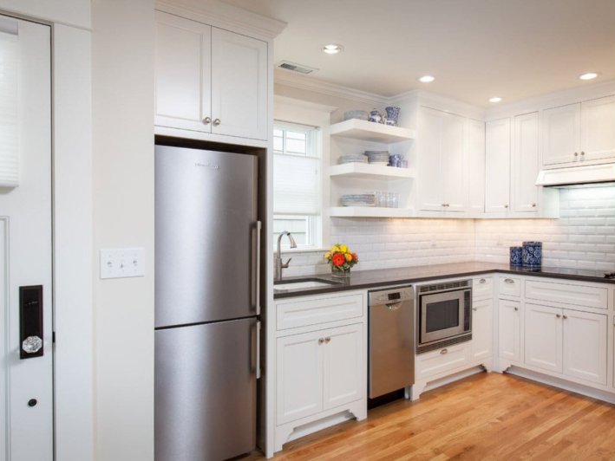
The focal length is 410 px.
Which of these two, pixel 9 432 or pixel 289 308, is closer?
pixel 9 432

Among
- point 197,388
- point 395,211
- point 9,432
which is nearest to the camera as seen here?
point 9,432

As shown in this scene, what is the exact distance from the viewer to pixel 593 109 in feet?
12.2

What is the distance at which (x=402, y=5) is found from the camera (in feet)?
7.82

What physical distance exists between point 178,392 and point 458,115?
3641 millimetres

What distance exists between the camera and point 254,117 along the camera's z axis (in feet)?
8.19

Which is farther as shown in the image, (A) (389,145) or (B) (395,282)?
(A) (389,145)

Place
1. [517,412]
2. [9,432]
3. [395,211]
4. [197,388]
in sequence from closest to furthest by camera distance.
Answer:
[9,432], [197,388], [517,412], [395,211]

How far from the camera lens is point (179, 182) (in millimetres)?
2177

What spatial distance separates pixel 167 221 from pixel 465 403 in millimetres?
2707

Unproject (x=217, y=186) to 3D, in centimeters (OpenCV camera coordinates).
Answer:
(-50, -24, 230)

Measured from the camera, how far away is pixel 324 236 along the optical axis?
3630 millimetres

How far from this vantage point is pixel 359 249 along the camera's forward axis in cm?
387

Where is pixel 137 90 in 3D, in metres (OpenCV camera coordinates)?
(-0.77, -0.64, 1.88)

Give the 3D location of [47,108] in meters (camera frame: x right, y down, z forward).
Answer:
(-1.03, -0.48, 1.64)

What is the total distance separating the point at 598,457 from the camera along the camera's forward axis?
2560mm

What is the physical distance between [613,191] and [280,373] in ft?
11.2

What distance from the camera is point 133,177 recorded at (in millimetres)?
1886

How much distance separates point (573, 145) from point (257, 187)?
3.10m

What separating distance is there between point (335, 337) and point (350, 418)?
26.2 inches

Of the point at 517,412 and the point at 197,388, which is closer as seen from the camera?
the point at 197,388

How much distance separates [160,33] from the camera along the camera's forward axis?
7.08 feet

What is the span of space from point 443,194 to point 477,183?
583 mm
